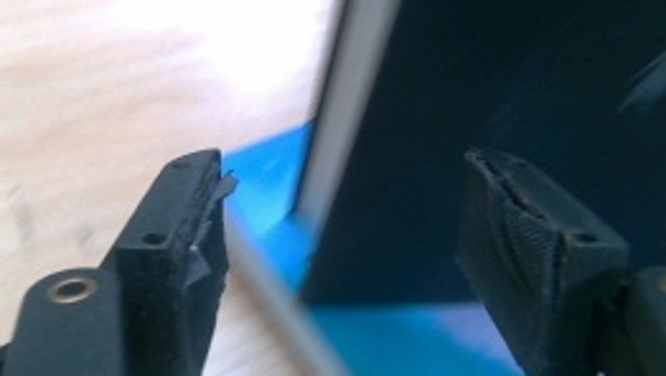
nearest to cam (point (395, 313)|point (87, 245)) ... Point (395, 313)
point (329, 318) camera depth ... 185 millimeters
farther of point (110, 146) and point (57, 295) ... Point (110, 146)
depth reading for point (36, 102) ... 262 millimeters
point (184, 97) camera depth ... 285 millimeters
